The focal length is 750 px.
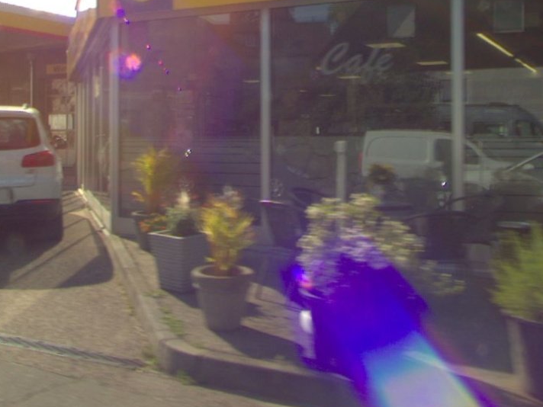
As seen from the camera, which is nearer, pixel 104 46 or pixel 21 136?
pixel 21 136

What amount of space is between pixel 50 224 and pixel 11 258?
917mm

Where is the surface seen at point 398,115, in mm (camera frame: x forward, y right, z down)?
(20630, 3411, -2317)

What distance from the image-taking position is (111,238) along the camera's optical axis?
27.9ft

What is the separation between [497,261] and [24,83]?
2534 cm

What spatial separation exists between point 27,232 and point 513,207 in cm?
622

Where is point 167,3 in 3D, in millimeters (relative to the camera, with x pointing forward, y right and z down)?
(7902, -1138, -2084)

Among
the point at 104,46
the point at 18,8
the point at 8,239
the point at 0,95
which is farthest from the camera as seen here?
the point at 0,95

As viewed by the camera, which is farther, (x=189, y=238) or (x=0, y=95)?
(x=0, y=95)

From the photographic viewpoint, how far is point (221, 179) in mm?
8148

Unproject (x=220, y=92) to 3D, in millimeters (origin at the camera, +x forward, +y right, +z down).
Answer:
(23215, -1634, -3339)

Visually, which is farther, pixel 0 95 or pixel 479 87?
pixel 0 95

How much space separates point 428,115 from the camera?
66.4ft

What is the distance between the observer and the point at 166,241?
5853 mm

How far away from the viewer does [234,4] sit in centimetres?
761

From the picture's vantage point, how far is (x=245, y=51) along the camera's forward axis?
45.4 ft

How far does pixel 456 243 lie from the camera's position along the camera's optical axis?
5.40 m

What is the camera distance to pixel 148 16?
325 inches

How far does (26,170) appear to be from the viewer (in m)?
8.47

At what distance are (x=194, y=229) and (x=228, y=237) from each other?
114 centimetres

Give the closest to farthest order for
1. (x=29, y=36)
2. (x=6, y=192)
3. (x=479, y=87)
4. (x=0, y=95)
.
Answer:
(x=6, y=192) < (x=479, y=87) < (x=29, y=36) < (x=0, y=95)

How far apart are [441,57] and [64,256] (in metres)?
9.65

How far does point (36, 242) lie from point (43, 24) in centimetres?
1785
